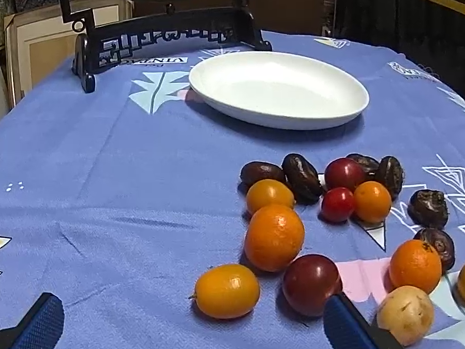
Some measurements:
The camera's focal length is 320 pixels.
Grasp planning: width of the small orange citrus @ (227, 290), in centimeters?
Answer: About 4.3 centimeters across.
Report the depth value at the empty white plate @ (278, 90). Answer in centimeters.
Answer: 45.0 centimeters.
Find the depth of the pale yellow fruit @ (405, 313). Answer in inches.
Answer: That's 6.3 inches.
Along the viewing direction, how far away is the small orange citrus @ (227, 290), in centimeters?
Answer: It's roughly 18.8 centimeters from the lens.
